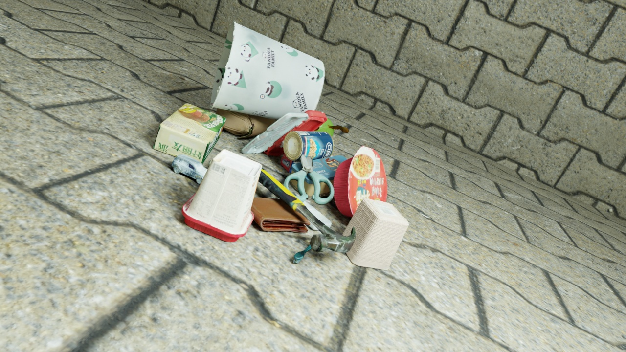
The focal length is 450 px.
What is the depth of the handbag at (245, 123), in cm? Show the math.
Edges: (215, 111), (274, 122)
Physical span ≈ 17.3 cm
Apparent span = √((274 − 215)² + (122 − 111)²) = 60 px
Distance = focal length × physical span / apparent span = 450 × 17.3 / 60 = 129.8 cm
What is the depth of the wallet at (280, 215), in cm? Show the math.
Edges: (253, 220), (309, 223)
Physical span ≈ 11.2 cm
Apparent span = √((309 − 253)² + (223 − 220)²) = 56 px
Distance = focal length × physical span / apparent span = 450 × 11.2 / 56 = 90.0 cm
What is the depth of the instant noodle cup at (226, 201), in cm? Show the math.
Edges: (241, 156), (208, 234)
Physical span ≈ 14.8 cm
Apparent span = √((241 − 208)² + (234 − 156)²) = 85 px
Distance = focal length × physical span / apparent span = 450 × 14.8 / 85 = 78.4 cm
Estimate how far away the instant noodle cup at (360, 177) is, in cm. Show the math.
Edges: (373, 148), (345, 215)
Physical span ≈ 17.0 cm
Apparent span = √((373 − 345)² + (215 − 148)²) = 73 px
Distance = focal length × physical span / apparent span = 450 × 17.0 / 73 = 104.8 cm
